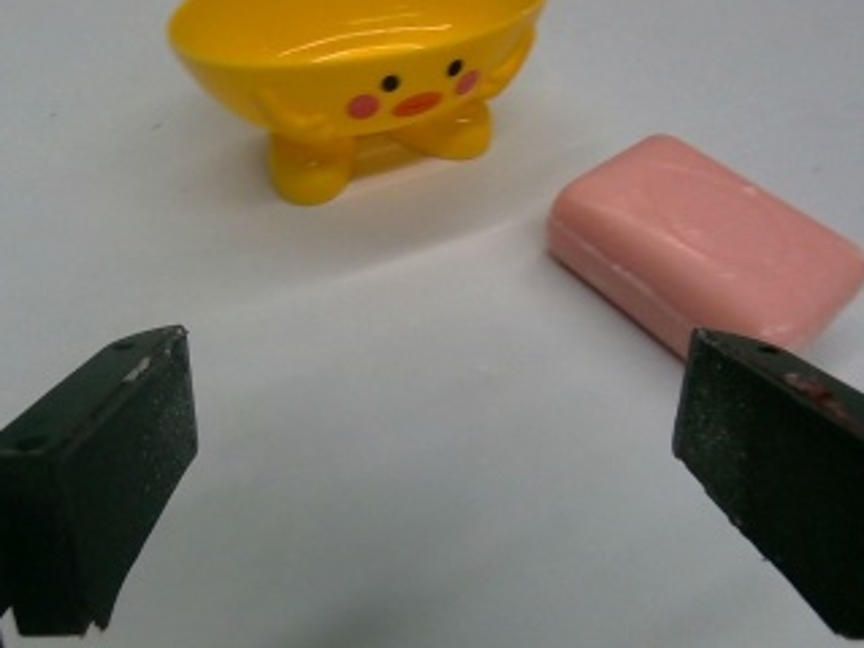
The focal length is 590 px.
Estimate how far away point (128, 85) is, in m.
0.25
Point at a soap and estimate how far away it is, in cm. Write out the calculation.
Position in the image: (705, 245)
Edge pixels: (569, 182), (820, 332)
Apparent span = √((820 − 569)² + (332 − 182)²) = 292 px
Real span ≈ 7.7 cm
Depth = focal length × real span ÷ apparent span = 590 × 7.7 ÷ 292 = 15.6 cm
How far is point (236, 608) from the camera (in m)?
0.14
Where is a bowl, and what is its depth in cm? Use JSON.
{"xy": [353, 71], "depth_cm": 16.3}
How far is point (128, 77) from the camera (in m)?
0.26
